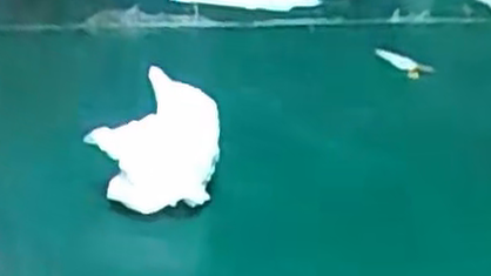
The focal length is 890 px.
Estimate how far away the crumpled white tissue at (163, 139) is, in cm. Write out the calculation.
Opposite edges: (151, 66), (151, 215)
Actual size ≈ 6.0 cm
Apparent size = 215 - 66 = 149 px
Distance = focal length * actual size / apparent size = 890 * 6.0 / 149 = 35.8 cm
